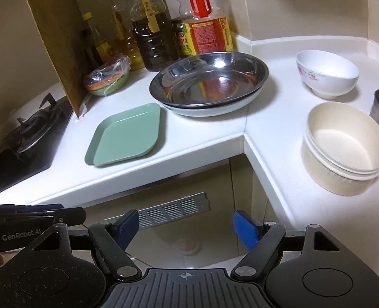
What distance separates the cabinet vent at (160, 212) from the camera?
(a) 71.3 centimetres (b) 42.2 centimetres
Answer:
(b) 42.2 centimetres
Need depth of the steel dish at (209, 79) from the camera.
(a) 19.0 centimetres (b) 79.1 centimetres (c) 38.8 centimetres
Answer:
(c) 38.8 centimetres
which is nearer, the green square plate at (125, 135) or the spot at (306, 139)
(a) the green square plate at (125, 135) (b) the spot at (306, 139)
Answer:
(b) the spot at (306, 139)
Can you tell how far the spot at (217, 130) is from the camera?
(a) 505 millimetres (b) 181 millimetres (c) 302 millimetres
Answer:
(c) 302 millimetres
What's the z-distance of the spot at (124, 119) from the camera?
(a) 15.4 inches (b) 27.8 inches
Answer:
(a) 15.4 inches
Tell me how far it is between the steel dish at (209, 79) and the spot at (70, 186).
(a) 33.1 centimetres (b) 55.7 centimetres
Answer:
(a) 33.1 centimetres
